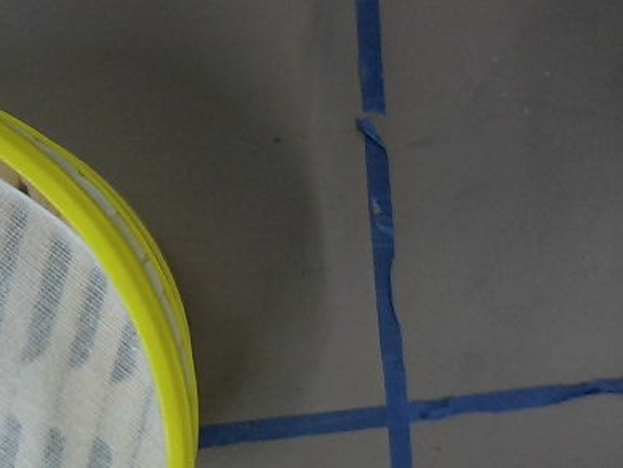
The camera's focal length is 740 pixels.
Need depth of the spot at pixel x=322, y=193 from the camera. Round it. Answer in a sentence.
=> The depth is 13 in.
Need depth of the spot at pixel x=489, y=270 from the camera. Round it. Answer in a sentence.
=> The depth is 13 in.
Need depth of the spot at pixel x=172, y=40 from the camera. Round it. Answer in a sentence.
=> The depth is 12 in.
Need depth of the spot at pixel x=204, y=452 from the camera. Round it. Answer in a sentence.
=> The depth is 13 in.
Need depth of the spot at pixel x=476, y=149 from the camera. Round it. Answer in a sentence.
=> The depth is 13 in.
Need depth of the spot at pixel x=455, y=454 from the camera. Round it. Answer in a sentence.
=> The depth is 13 in.
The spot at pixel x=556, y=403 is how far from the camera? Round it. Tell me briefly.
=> Approximately 14 in.
